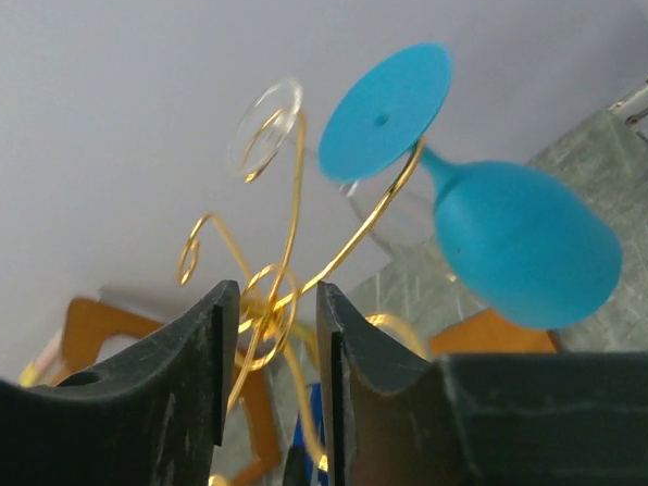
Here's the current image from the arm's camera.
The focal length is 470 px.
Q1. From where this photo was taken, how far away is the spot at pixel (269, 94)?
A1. Roughly 43.9 cm from the viewpoint.

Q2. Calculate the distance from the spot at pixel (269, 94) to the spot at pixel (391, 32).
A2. Around 12.4 cm.

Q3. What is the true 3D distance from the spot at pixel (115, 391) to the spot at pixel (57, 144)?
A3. Just about 46.2 cm.

